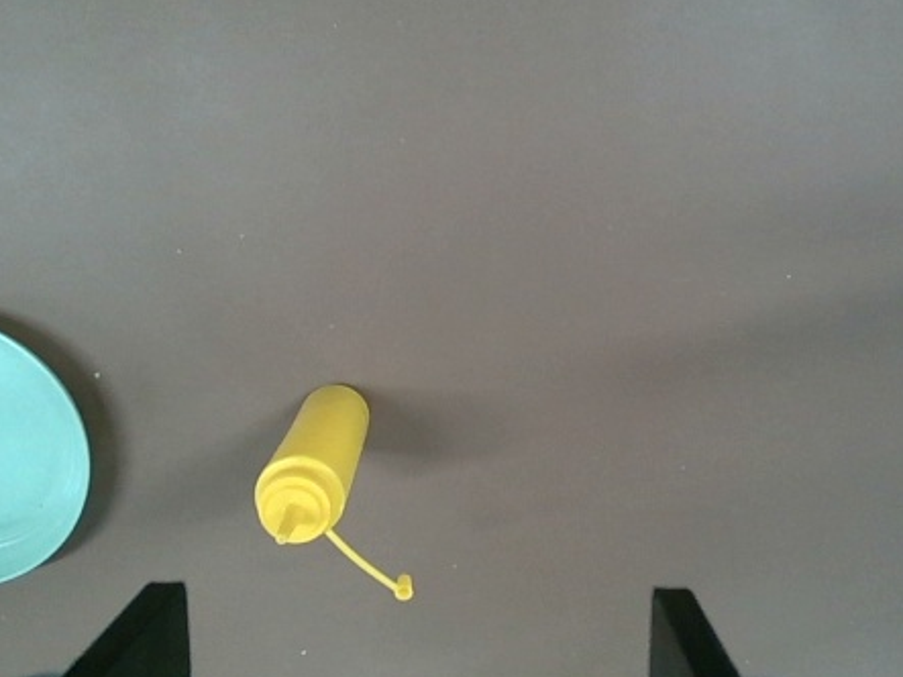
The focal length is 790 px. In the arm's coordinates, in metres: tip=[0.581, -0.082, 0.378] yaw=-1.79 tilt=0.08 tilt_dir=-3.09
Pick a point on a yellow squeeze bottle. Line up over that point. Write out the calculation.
Yellow squeeze bottle: at (314, 461)
Where the gripper would land: (443, 296)
Error right in the picture: about -0.068 m
Error up in the picture: about -0.065 m
Picture right, in the arm's axes = (cos(yaw), sin(yaw)) = (cos(-1.79), sin(-1.79)) = (-0.217, -0.976)
Picture up, in the arm's axes = (-sin(yaw), cos(yaw)) = (0.976, -0.217)
Move = error right * picture right + error up * picture up = -0.068 * (-0.217, -0.976) + (-0.065) * (0.976, -0.217) = (-0.049, 0.080) m
Target = tip + move = (0.581, -0.082) + (-0.049, 0.080) = (0.532, -0.002) m
Length of the move = sqrt((-0.049)^2 + 0.080^2) = 0.094 m
Lined up to begin with (within 0.02 m)? 0.094 >= 0.02, so no
